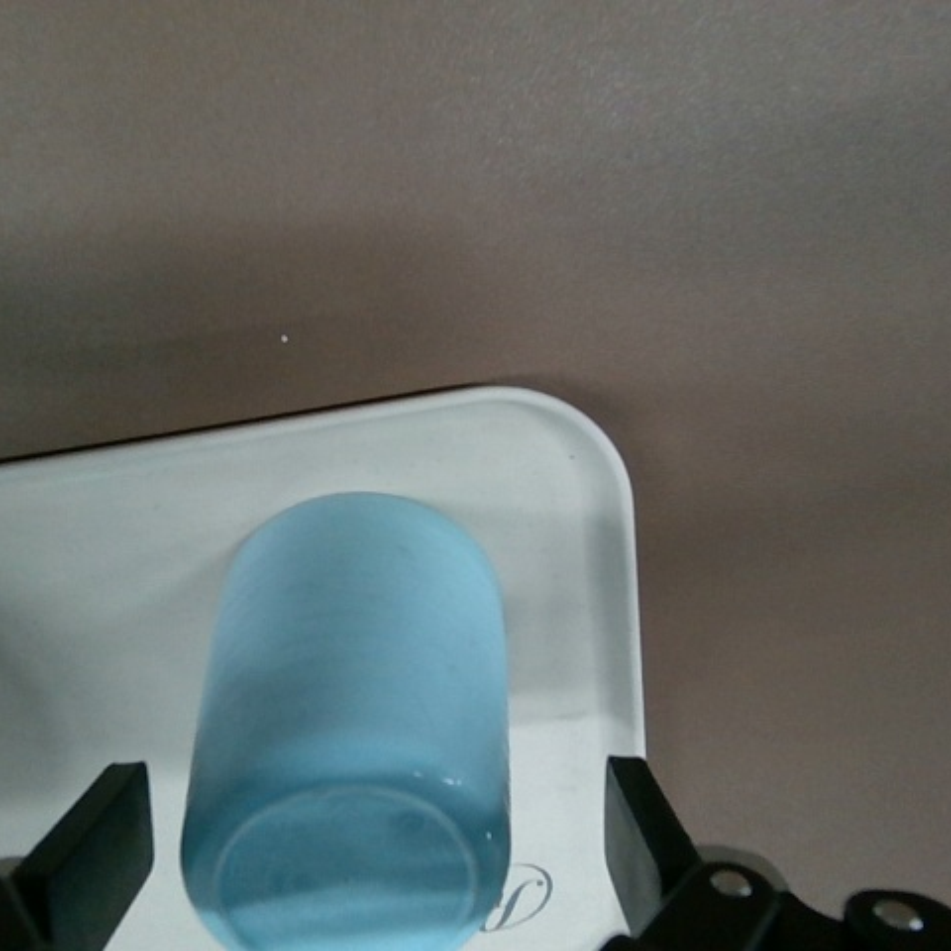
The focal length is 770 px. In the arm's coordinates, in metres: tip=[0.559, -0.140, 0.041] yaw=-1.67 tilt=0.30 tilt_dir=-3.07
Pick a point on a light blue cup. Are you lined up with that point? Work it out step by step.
Light blue cup: pixel (347, 827)
Going straight down, the gripper lands at: (382, 774)
Gap right in the picture: about -0.005 m
Gap up in the picture: about 0.023 m, ignoring height (the point only appears below the landing spot because of the viewpoint)
Picture right, in the arm's axes = (cos(yaw), sin(yaw)) = (cos(-1.67), sin(-1.67)) = (-0.099, -0.995)
Picture up, in the arm's axes = (-sin(yaw), cos(yaw)) = (0.995, -0.099)
Move = gap right * picture right + gap up * picture up = -0.005 * (-0.099, -0.995) + 0.023 * (0.995, -0.099) = (0.023, 0.003) m
Goal = tip + move = (0.559, -0.140) + (0.023, 0.003) = (0.582, -0.137) m
Distance to move = sqrt(0.023^2 + 0.003^2) = 0.023 m
Lined up (within 0.02 m)? 0.023 >= 0.02, so no
